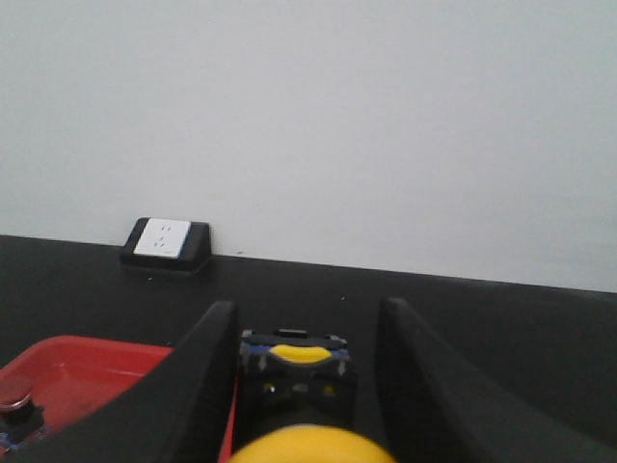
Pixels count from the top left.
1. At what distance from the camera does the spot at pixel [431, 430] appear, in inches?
That's 2.6 inches.
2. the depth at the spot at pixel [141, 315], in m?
The spot at pixel [141, 315] sits about 0.742 meters away.
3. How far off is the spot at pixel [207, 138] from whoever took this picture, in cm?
88.8 centimeters from the camera.
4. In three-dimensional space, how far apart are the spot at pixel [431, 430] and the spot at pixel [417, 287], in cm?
Around 79.6 centimeters.
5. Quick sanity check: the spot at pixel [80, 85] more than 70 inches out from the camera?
no
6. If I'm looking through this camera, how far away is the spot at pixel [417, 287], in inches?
The depth is 33.0 inches.
